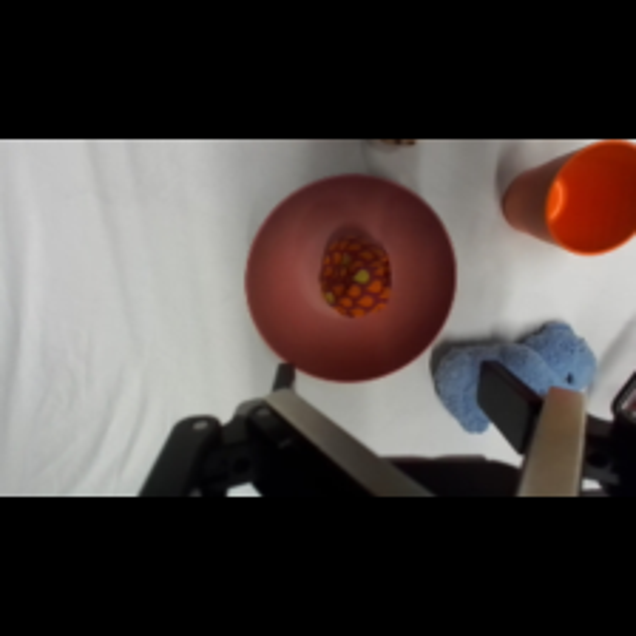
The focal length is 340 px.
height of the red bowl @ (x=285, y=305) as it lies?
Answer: About 5.5 cm
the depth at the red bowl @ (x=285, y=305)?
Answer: About 32.0 cm
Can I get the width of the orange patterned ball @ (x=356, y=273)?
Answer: About 6.0 cm
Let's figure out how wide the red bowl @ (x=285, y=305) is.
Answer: About 16.7 cm
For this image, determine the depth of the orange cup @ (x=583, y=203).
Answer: About 29.3 cm
